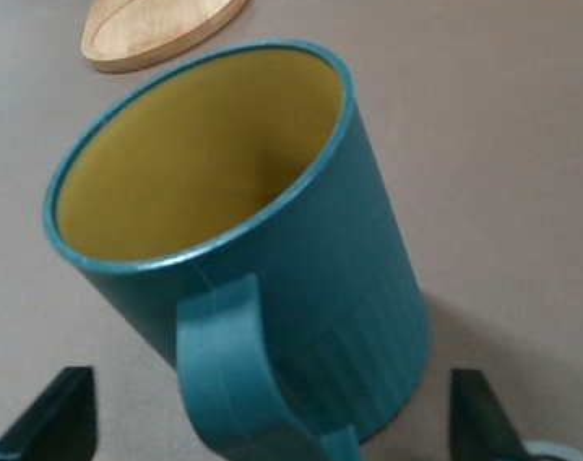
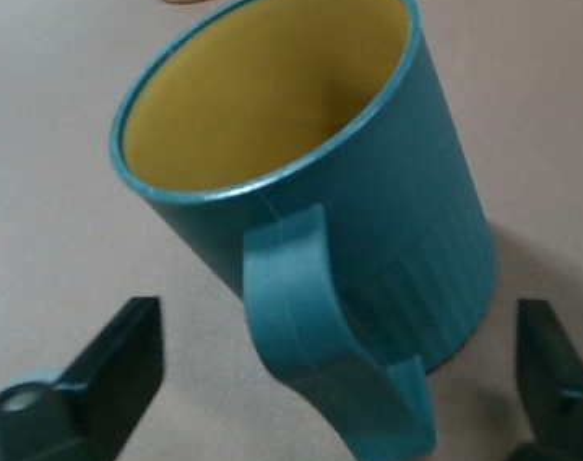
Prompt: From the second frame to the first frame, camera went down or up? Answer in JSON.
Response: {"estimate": "up"}

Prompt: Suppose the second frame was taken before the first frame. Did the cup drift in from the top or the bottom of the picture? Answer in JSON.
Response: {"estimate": "the top"}

